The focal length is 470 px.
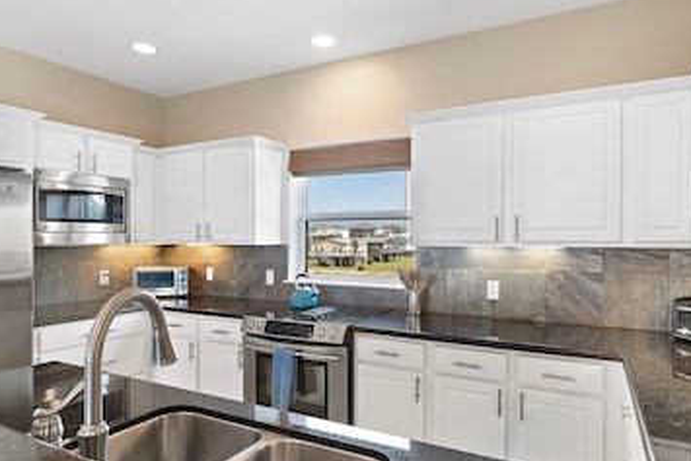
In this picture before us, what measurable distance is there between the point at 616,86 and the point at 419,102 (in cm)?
131

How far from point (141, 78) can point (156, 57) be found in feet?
1.90

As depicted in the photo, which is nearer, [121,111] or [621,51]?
[621,51]

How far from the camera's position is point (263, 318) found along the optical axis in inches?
124

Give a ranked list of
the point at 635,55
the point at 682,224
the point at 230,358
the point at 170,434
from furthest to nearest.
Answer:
the point at 230,358, the point at 635,55, the point at 682,224, the point at 170,434

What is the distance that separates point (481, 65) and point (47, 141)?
3052 millimetres

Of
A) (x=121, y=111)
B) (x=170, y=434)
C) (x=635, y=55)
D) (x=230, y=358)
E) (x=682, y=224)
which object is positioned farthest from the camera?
(x=121, y=111)

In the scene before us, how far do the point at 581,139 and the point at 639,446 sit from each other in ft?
5.41

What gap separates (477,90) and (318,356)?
205cm

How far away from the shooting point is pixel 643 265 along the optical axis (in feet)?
8.59

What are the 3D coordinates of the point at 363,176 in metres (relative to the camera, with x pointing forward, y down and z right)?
(3.72, -0.43, 0.16)

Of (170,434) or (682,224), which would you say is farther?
(682,224)

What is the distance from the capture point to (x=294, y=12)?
9.69 ft

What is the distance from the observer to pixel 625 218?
242 centimetres

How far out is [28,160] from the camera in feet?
10.4

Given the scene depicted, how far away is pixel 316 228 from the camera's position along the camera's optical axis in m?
3.97

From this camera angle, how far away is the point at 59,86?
3.89 metres

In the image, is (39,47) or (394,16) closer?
(394,16)

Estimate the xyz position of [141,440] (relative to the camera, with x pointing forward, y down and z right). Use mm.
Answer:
(1375, 595, -570)

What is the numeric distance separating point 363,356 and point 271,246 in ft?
5.27

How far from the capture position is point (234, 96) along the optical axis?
4.30 m

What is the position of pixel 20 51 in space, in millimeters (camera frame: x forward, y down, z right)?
(3625, -1320, -2372)

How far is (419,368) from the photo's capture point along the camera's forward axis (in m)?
2.58
